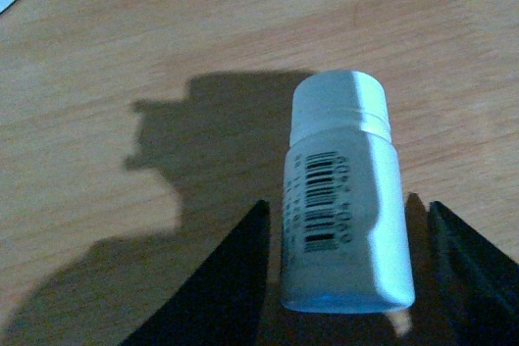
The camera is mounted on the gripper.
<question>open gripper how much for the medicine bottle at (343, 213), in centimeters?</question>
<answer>Around 2.8 cm, I'd say.</answer>
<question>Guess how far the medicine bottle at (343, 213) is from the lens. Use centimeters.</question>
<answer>Its depth is about 8.4 cm.</answer>
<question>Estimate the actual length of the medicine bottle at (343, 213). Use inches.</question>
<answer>It measures roughly 2.3 in.</answer>
